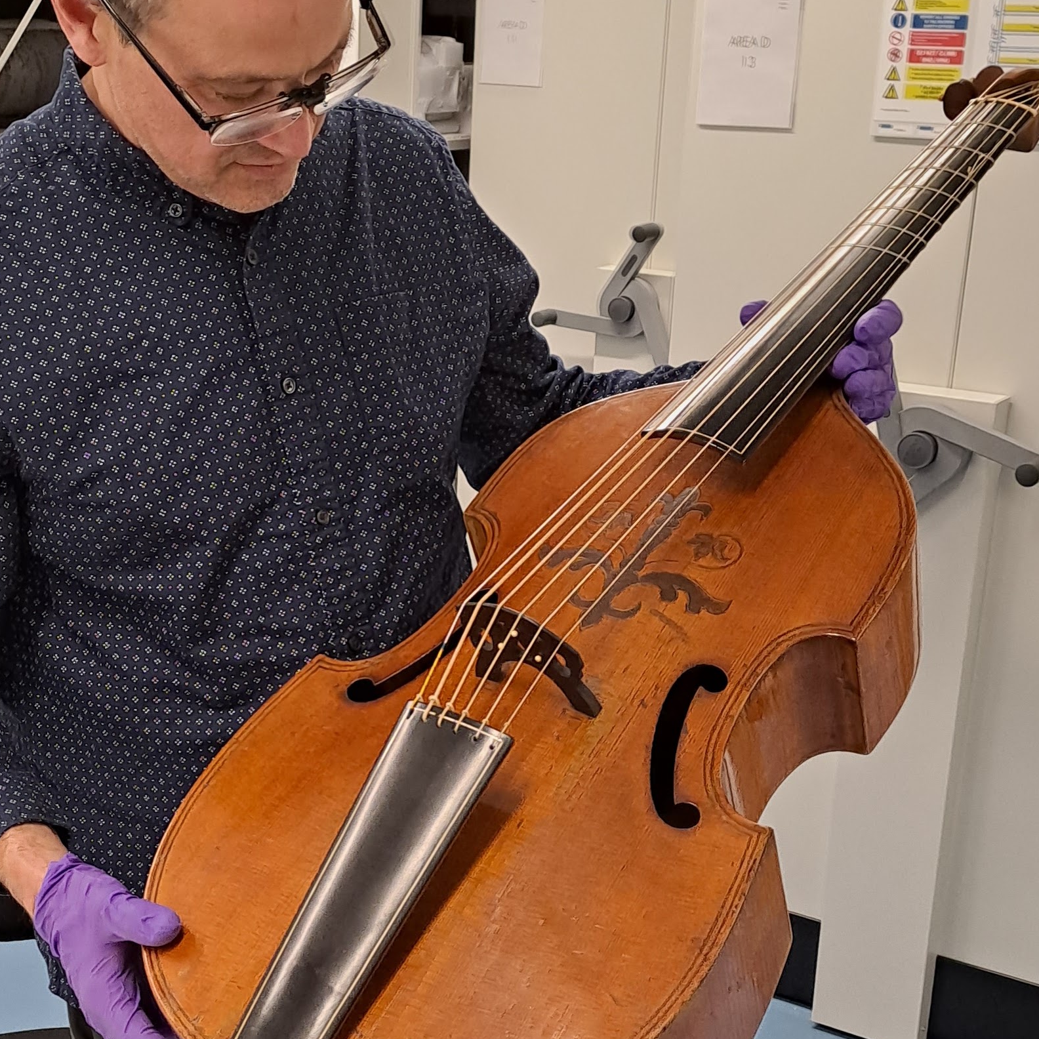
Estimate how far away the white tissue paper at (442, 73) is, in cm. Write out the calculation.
Opposite edges: (441, 35), (437, 119)
Actual size ~ 18.6 cm
Apparent size = sqrt((441 - 437)**2 + (119 - 35)**2) = 84 px
Focal length ~ 1600 px
Distance from the camera = focal length * actual size / apparent size = 1600 * 18.6 / 84 = 354.3 cm
